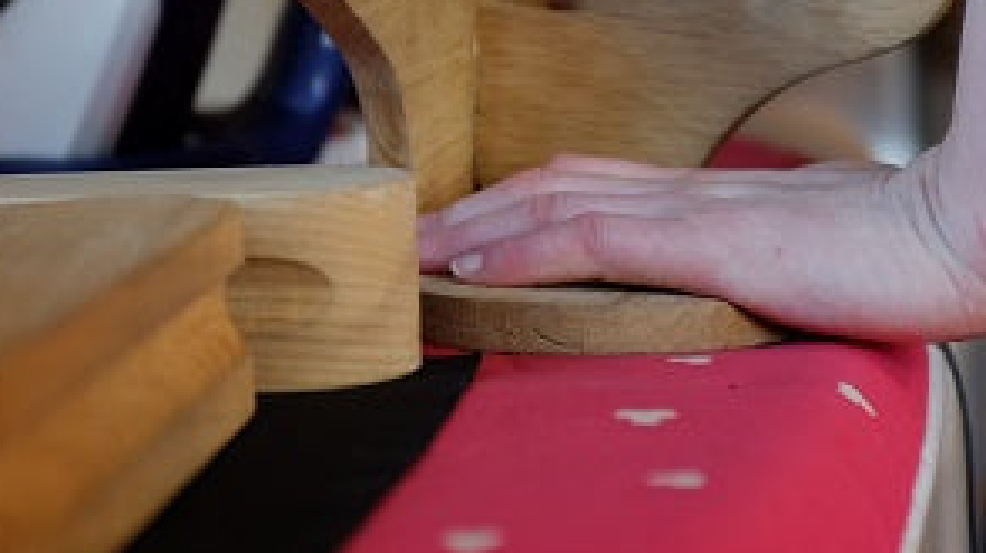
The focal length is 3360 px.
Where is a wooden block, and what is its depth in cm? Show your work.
Position in the image: (568, 68)
Opposite edges: (340, 48), (950, 1)
Apparent size = √((950 − 340)² + (48 − 1)²) = 612 px
Physical size ≈ 18.8 cm
Distance = focal length × physical size / apparent size = 3360 × 18.8 / 612 = 103.2 cm
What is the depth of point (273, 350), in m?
0.87
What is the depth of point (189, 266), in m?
0.80
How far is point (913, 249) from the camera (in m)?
0.92
